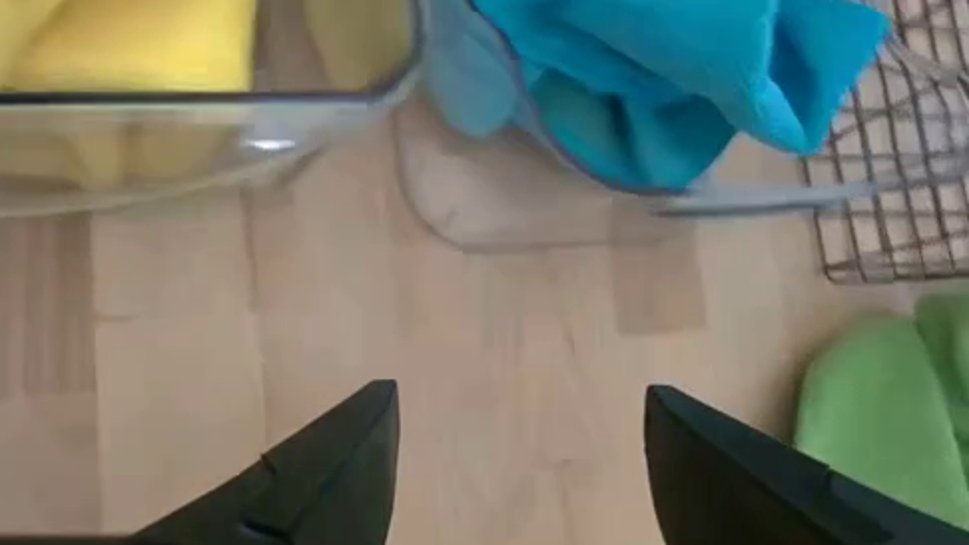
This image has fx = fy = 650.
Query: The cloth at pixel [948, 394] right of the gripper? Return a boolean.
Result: true
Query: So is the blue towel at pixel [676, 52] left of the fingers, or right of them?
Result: right
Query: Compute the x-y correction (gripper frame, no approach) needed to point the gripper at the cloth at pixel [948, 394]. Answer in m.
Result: right by 0.191 m; down by 0.078 m
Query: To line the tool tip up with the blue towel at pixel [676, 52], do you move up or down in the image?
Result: up
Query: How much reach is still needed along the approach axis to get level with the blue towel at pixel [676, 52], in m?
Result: 0.100 m
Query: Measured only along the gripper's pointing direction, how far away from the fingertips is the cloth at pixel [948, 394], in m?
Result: 0.141 m
